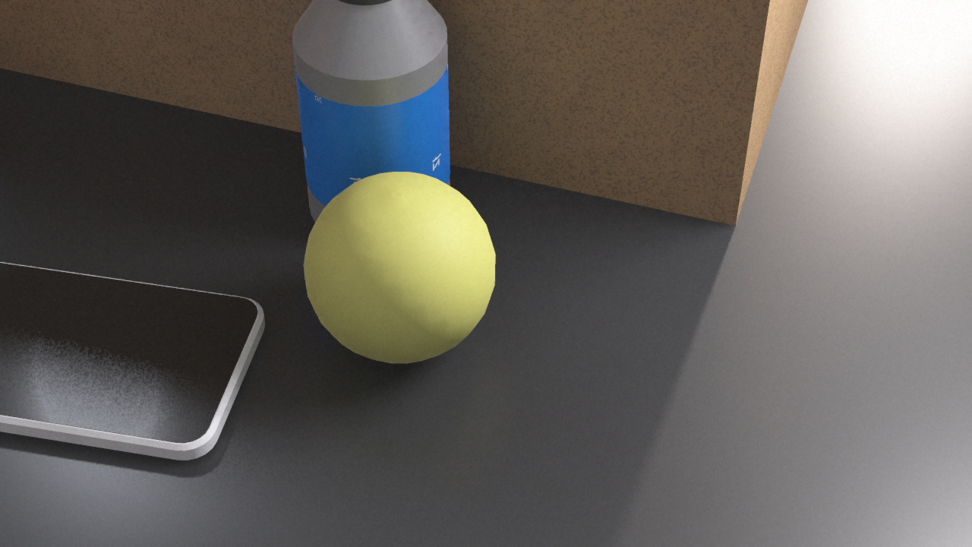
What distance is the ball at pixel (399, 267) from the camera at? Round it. That's 50 cm.
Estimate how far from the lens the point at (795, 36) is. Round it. It's roughly 69 cm from the lens.
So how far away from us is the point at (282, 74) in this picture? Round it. Approximately 63 cm.
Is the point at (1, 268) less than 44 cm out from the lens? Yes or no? No.
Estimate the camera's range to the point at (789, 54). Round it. It's 68 cm away.
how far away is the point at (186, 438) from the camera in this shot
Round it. Depth: 51 cm.
